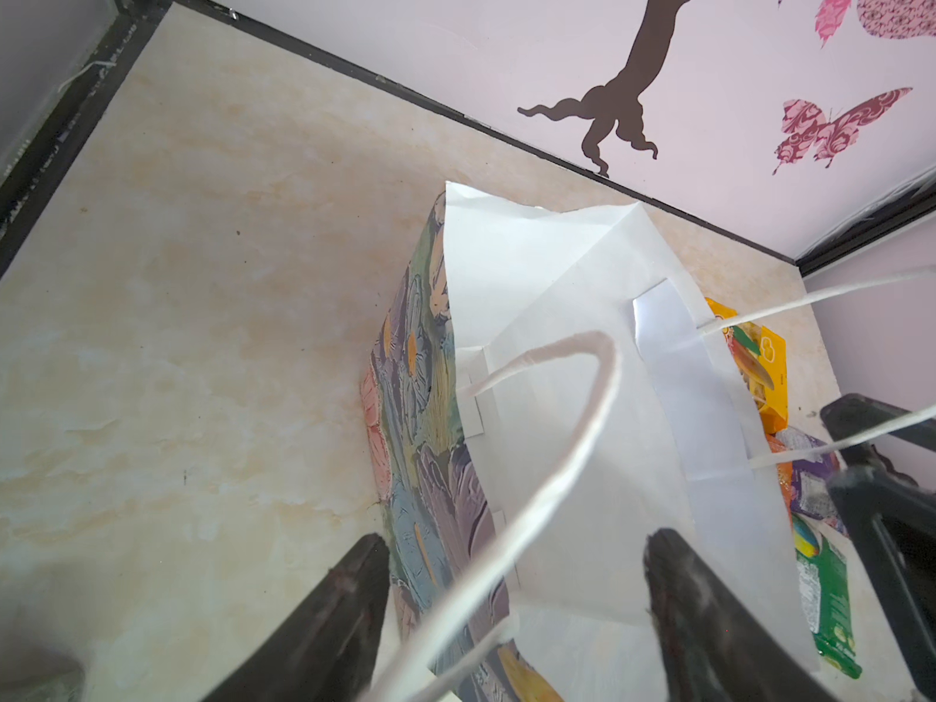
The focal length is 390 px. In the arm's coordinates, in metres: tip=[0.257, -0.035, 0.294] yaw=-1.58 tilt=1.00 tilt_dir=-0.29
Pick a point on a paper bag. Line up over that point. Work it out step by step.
Paper bag: at (525, 273)
Where the gripper would land: (374, 554)
Offset right in the picture ≈ 0.033 m
Offset up in the picture ≈ 0.123 m
Picture right, in the arm's axes = (cos(yaw), sin(yaw)) = (cos(-1.58), sin(-1.58)) = (-0.009, -1.000)
Picture up, in the arm's axes = (-sin(yaw), cos(yaw)) = (1.000, -0.009)
Move = offset right × picture right + offset up × picture up = 0.033 × (-0.009, -1.000) + 0.123 × (1.000, -0.009) = (0.123, -0.034) m
Goal = tip + move = (0.257, -0.035) + (0.123, -0.034) = (0.380, -0.069) m
Length of the move = √(0.123² + (-0.034)²) = 0.128 m
Lined up already (within 0.02 m)? 0.128 ≥ 0.02, so no
